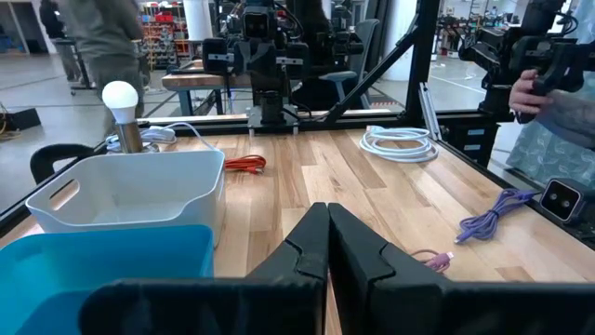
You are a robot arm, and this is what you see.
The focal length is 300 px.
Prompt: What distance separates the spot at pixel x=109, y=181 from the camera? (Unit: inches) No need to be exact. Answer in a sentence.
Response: Looking through the camera, the spot at pixel x=109, y=181 is about 17 inches away.

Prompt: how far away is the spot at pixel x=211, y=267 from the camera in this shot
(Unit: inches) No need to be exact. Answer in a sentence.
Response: Along the camera's viewing axis, the spot at pixel x=211, y=267 is 12 inches out.

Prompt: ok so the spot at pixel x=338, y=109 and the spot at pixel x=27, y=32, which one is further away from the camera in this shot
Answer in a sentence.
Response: Measured from the camera, the farther of the spot at pixel x=338, y=109 and the spot at pixel x=27, y=32 is the spot at pixel x=27, y=32.

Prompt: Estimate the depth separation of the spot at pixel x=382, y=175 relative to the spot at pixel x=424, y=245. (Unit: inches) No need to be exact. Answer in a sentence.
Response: The depth of the spot at pixel x=382, y=175 minus the depth of the spot at pixel x=424, y=245 comes out to 7 inches.

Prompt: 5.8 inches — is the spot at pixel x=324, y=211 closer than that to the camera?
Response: yes

